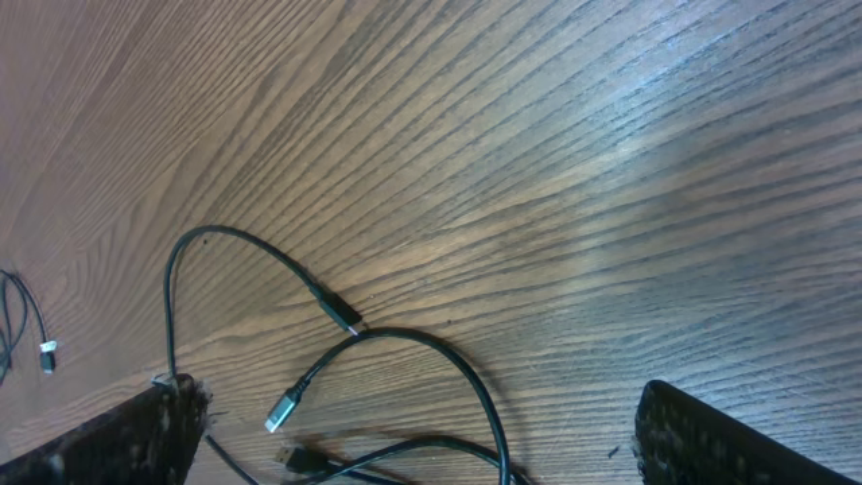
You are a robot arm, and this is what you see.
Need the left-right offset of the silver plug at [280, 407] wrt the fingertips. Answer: My estimate is 0.098 m to the left.
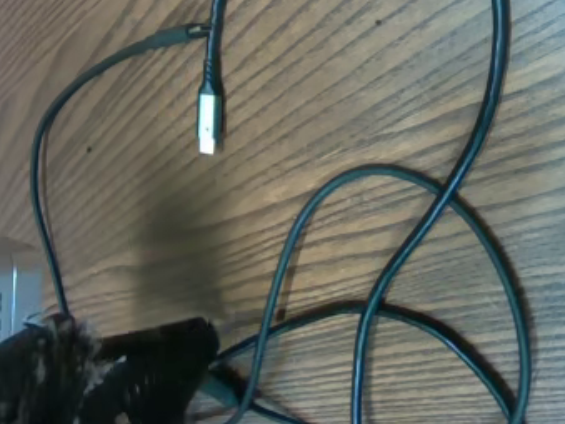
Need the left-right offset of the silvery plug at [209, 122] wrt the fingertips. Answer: My estimate is 0.071 m to the left.
